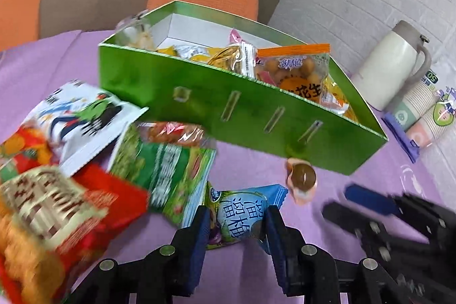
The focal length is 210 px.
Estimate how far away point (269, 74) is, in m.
0.179
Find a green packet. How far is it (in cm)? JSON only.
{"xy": [172, 171], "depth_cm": 12.4}
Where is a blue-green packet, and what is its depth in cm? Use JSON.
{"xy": [236, 210], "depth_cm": 11.4}
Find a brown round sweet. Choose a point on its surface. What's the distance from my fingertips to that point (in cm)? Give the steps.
Where the fingertips would meet: pixel (237, 212), depth ≈ 13.1 cm
Brown round sweet: pixel (303, 176), depth ≈ 17.7 cm
Forward = object depth - fingertip depth = 17.7 - 13.1 = 4.6 cm
Right of the fingertips ≈ 5.8 cm
Down from the fingertips ≈ -1.9 cm
Distance = √(forward² + right² + down²) = √(4.6² + 5.8² + (-1.9)²) = 7.6 cm
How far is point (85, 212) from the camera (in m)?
0.078
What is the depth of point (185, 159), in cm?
12.8
